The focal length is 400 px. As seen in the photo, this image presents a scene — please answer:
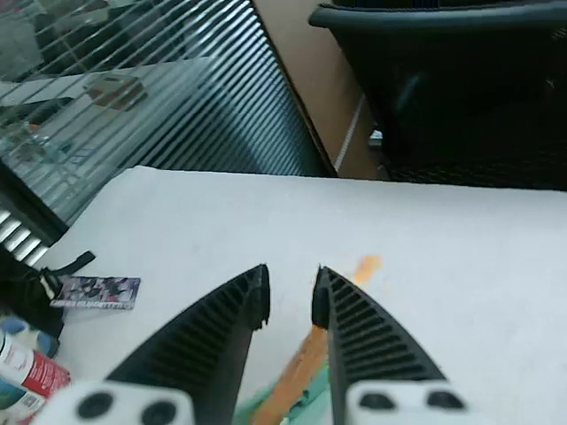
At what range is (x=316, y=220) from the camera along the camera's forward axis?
0.527 meters

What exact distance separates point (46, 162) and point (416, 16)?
0.596m

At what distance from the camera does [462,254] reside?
424 mm

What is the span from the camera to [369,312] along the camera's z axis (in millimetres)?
111

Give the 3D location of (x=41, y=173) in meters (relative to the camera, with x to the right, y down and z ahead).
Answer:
(-0.407, -0.063, 0.651)

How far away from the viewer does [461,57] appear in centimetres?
44.9

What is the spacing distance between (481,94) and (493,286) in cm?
25.2

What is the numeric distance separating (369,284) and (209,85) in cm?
68.0

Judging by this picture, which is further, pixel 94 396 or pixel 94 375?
pixel 94 375

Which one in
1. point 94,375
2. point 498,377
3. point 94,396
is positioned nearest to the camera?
point 94,396

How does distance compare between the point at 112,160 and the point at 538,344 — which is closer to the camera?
the point at 538,344

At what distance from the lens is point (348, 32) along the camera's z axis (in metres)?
0.477

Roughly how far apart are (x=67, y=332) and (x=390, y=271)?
16.27 inches

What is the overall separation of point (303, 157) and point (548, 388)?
3.234ft

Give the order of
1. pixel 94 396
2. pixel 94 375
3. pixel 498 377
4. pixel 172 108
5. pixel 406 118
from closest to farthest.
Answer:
pixel 94 396 → pixel 498 377 → pixel 94 375 → pixel 406 118 → pixel 172 108

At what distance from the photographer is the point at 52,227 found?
0.658m

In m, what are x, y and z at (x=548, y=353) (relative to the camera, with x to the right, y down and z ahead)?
(0.215, 0.118, 0.334)

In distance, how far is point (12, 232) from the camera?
616 millimetres

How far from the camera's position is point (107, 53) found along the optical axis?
28.40 inches

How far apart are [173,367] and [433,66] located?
0.486 meters

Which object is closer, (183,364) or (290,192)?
(183,364)

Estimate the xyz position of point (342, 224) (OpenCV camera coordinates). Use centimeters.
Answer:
(6.4, 1.5, 50.6)

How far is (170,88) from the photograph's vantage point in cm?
84.4
